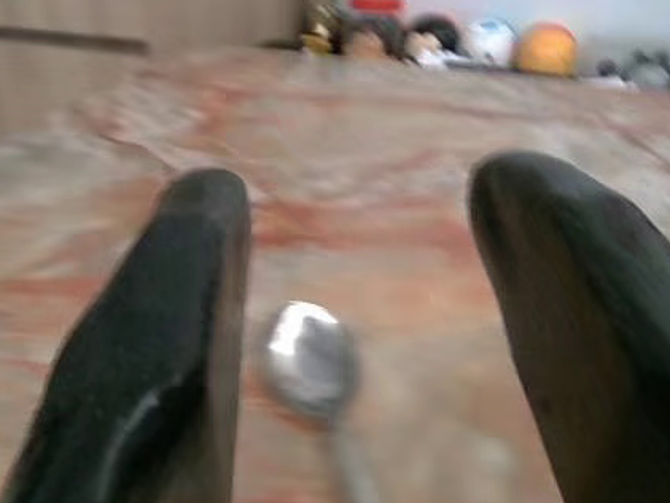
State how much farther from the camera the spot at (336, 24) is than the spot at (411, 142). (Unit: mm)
Depth difference is 633 mm.

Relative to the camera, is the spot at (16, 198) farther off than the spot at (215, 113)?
No

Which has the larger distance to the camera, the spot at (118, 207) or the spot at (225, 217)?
The spot at (118, 207).

